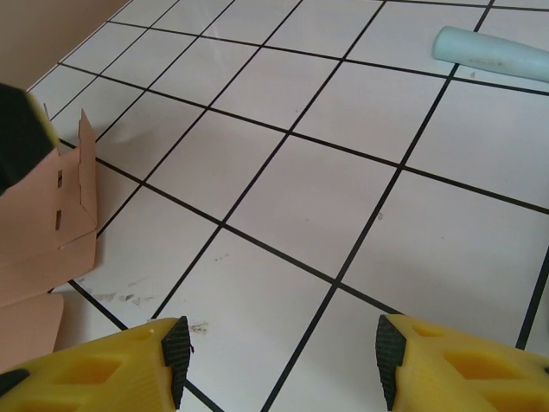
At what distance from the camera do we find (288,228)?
0.813ft

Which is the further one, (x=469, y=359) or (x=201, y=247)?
(x=201, y=247)

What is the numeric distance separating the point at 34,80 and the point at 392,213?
0.554m

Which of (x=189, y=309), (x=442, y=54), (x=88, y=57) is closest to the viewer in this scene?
(x=189, y=309)

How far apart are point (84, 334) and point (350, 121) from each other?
264mm

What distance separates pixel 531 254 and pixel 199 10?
1.535 ft

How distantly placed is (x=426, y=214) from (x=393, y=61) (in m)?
0.161

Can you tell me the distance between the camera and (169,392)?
0.078m

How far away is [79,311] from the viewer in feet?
0.844

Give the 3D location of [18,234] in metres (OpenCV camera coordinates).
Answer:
(-0.236, 0.027, 0.312)

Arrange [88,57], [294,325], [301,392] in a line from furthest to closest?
[88,57] → [294,325] → [301,392]

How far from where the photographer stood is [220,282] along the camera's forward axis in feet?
0.785

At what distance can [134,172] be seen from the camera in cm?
32.3

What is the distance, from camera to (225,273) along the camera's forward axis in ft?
0.794

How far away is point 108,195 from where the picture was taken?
316 mm

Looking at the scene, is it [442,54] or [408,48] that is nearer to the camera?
[442,54]

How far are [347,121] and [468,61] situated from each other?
108 millimetres

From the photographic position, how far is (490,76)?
0.892 feet

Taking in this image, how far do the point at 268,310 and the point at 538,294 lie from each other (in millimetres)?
154

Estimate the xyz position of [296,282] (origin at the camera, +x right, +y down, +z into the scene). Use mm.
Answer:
(14, 51, 225)

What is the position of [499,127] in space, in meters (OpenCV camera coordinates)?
(0.163, -0.057, 0.246)

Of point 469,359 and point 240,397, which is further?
point 240,397

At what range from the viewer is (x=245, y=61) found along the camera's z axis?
37.1 cm
